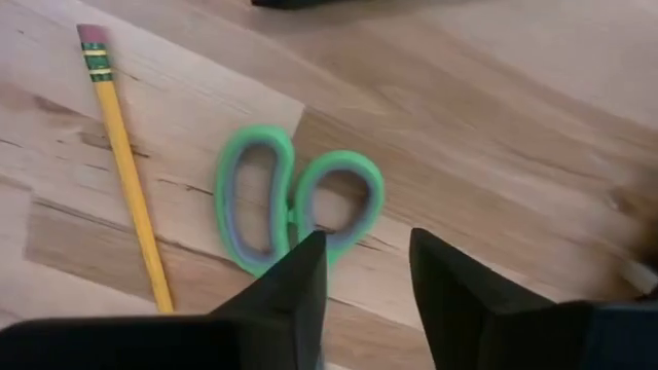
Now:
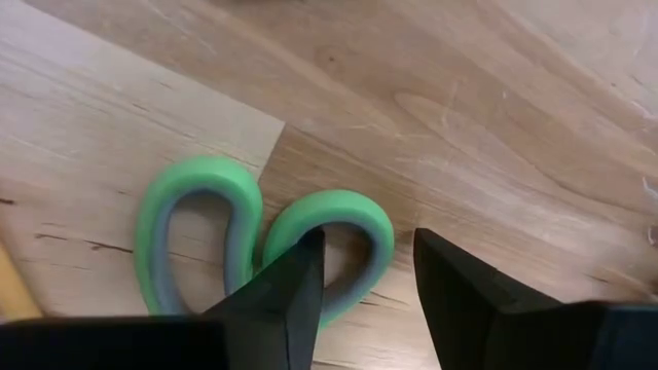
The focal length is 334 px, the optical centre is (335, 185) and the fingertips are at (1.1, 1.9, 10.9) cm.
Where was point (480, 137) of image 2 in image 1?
[442, 114]
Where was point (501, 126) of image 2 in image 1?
[455, 106]
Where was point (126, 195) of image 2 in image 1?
[211, 153]
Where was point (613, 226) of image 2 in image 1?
[569, 189]
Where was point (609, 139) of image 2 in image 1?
[545, 115]
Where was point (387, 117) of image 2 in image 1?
[372, 100]
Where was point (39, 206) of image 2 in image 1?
[160, 159]
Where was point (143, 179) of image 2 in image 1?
[219, 141]
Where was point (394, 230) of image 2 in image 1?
[384, 184]
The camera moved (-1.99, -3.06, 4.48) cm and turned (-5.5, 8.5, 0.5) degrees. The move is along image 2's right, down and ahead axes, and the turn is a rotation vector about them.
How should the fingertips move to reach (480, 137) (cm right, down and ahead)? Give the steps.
Same point in image 1: (442, 114)
Lens distortion: small
With the camera's turn undone = (442, 114) rotated by (5.5, -8.5, -0.5) degrees = (391, 82)
Shift in x = 391 - 480 = -89 px
Pixels from centre = 391 - 335 = 56 px
Depth = (focal length · move right - pixels from centre · move ahead) / shift = (334 · (-1.99) - 56 · 4.48) / (-89) = (-664.66 - 250.88) / (-89) = -915.54 / (-89) = 10.3 cm
Right of the camera = (x - centre x) · depth / focal length = (480 - 335) · 10.3 / 334 = 4.5 cm
Down from the camera = (y - centre y) · depth / focal length = (137 - 185) · 10.3 / 334 = -1.5 cm
From the fingertips = (right, down, depth) - fingertips = (4.5, -1.5, 10.3) - (1.1, 1.9, 10.9) = (3.4, -3.4, -0.6) cm
If I closed now, would that point be between the fingertips? no
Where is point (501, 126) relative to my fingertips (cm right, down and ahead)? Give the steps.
Same point in image 1: (455, 106)
Lens distortion: small
With the camera's turn undone = (455, 106) rotated by (5.5, -8.5, -0.5) degrees = (403, 74)
Shift in x = 403 - 501 = -98 px
Pixels from centre = 403 - 335 = 68 px
Depth = (focal length · move right - pixels from centre · move ahead) / shift = (334 · (-1.99) - 68 · 4.48) / (-98) = (-664.66 - 304.64) / (-98) = -969.3 / (-98) = 9.9 cm
Right of the camera = (x - centre x) · depth / focal length = (501 - 335) · 9.9 / 334 = 4.9 cm
Down from the camera = (y - centre y) · depth / focal length = (126 - 185) · 9.9 / 334 = -1.7 cm
From the fingertips = (right, down, depth) - fingertips = (4.9, -1.7, 9.9) - (1.1, 1.9, 10.9) = (3.8, -3.6, -1.0) cm
If I closed now, would that point be between the fingertips? no
